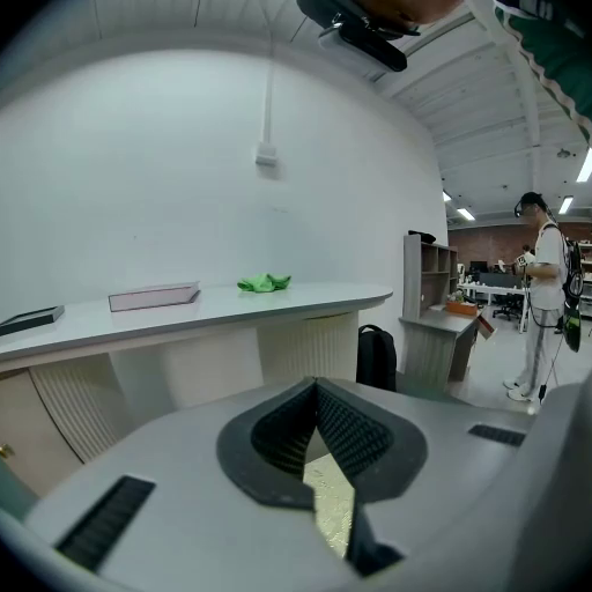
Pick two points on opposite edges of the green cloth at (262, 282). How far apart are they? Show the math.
Physical size: about 13.3 cm
Edges: (238, 282), (289, 282)
Apparent size = 289 - 238 = 51 px
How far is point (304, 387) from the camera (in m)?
0.095
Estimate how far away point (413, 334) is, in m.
1.166
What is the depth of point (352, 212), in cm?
87.3
